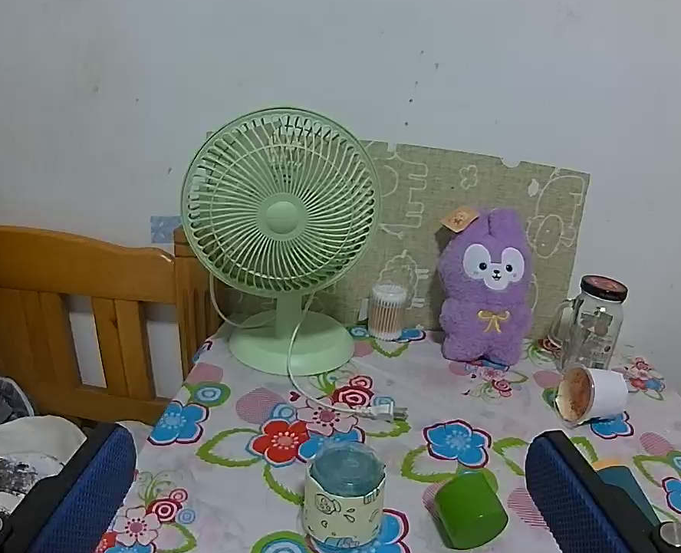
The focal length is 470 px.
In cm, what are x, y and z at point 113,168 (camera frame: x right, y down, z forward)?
(-36.1, -17.6, 68.1)

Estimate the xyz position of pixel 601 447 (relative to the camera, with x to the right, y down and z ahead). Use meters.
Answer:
(0.308, 0.197, 0.466)

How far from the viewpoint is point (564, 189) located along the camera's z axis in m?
0.676

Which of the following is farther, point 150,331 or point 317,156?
point 150,331

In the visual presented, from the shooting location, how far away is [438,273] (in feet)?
2.250

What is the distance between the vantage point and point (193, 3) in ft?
1.960

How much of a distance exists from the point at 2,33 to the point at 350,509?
90.1cm

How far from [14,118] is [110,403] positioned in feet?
1.821

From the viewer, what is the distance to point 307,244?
50.4 cm

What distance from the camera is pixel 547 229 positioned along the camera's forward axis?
2.283ft

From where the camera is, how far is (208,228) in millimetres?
497

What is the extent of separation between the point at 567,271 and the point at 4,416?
3.510 feet

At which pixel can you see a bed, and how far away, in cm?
(32, 294), 72.0 cm

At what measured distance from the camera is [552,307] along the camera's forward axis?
733mm

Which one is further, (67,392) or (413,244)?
(67,392)

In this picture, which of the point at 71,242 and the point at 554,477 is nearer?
the point at 554,477

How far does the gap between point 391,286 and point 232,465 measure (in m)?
0.387

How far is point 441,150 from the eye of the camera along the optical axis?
66.9cm
